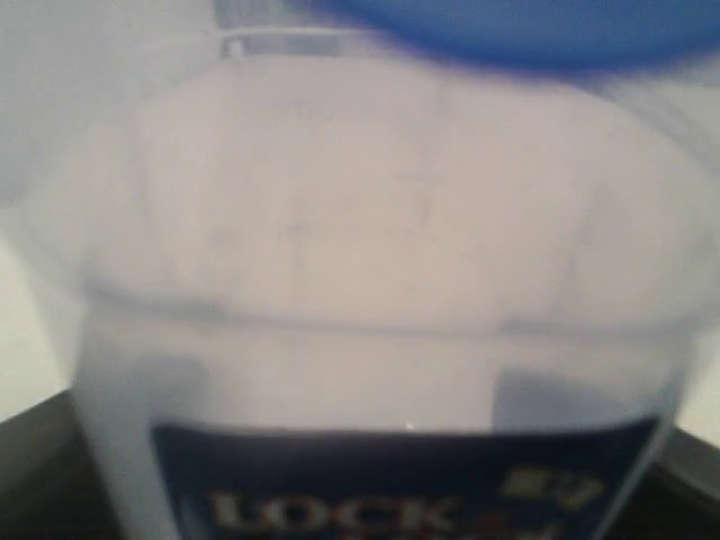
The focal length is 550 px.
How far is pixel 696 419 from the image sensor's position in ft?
0.715
